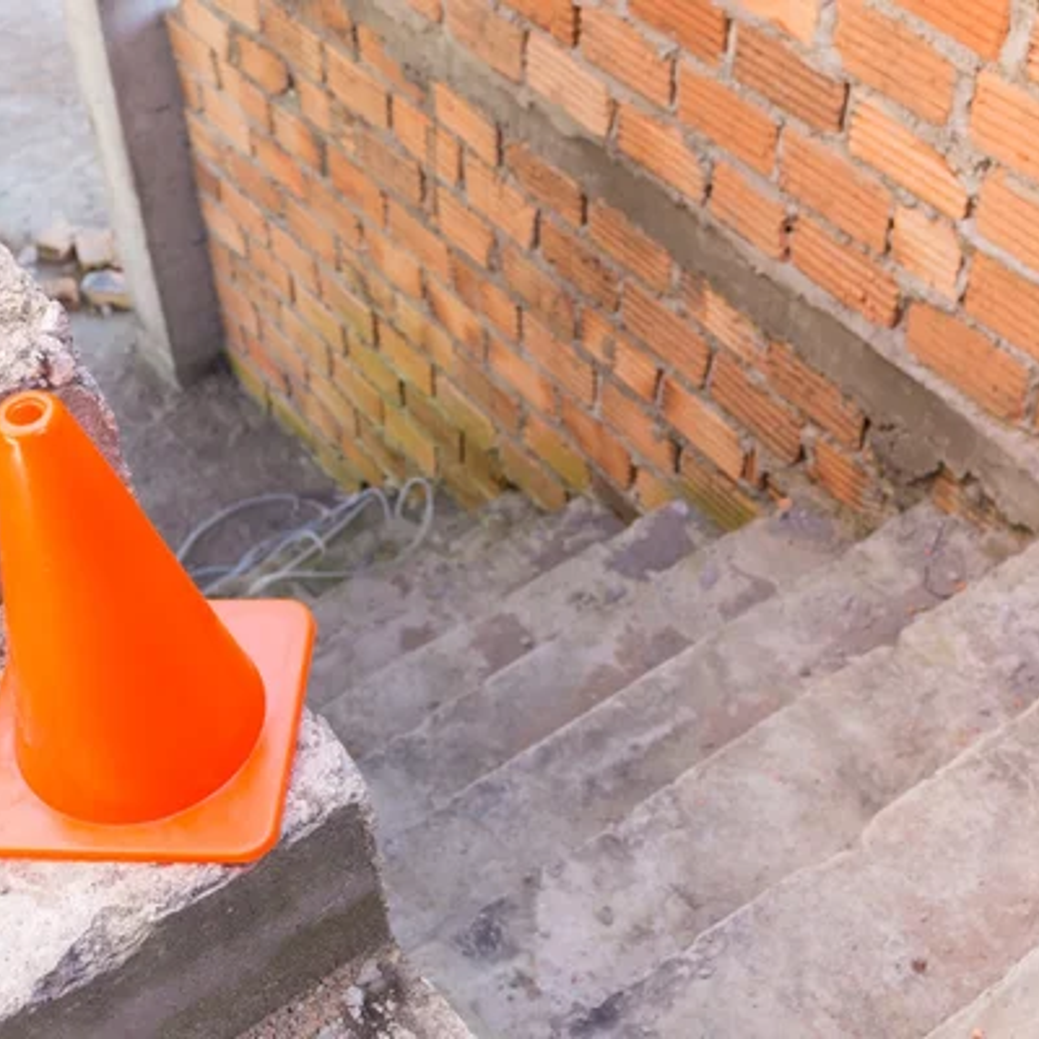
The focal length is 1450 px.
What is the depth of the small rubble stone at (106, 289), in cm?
536.1
